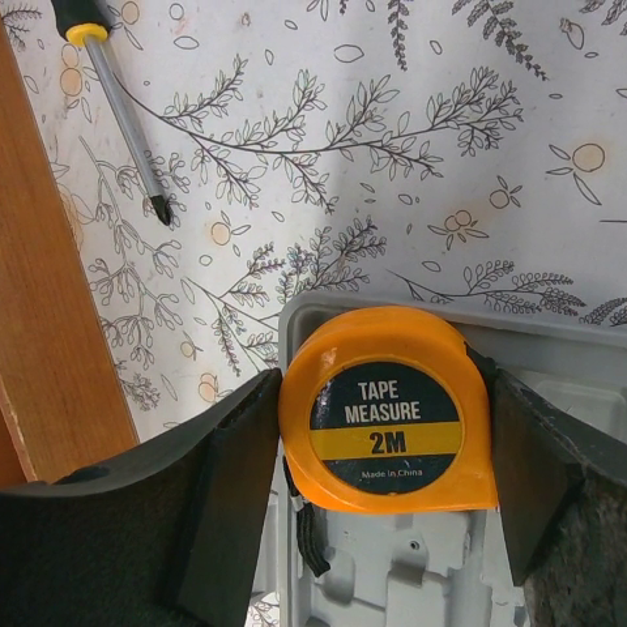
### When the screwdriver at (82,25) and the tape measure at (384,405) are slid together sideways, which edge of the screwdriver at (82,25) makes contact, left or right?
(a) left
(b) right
b

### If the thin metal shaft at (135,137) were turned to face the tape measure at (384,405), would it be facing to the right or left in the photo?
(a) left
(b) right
b

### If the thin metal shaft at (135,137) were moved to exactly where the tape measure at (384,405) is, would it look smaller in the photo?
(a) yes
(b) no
b

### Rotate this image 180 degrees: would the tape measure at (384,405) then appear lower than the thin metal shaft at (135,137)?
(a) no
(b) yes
a

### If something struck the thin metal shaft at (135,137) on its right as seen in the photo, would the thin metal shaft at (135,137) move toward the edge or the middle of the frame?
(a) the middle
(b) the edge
b

